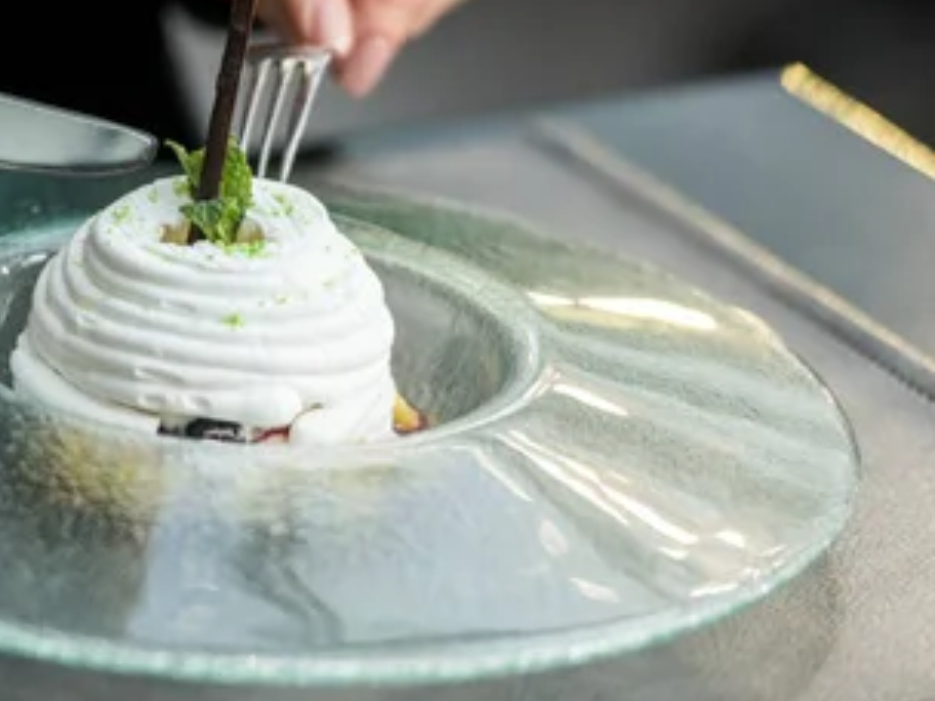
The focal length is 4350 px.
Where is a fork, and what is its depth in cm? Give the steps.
Position in the image: (278, 102)
Edges: (262, 173), (290, 44)
Span in the image = √((290 - 262)² + (173 - 44)²) = 132 px
True span ≈ 3.3 cm
Distance from the camera = focal length × true span / span in the image = 4350 × 3.3 / 132 = 108.8 cm
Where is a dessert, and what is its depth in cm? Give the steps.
Position in the image: (213, 318)
Edges: (32, 299), (392, 339)
Span in the image = √((392 - 32)² + (339 - 299)²) = 362 px
True span ≈ 8.0 cm
Distance from the camera = focal length × true span / span in the image = 4350 × 8.0 / 362 = 96.1 cm
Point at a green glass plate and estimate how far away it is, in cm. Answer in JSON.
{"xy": [222, 542], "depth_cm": 88.6}
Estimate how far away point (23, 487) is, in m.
0.905
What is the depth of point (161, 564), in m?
0.879
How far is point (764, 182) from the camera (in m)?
1.155
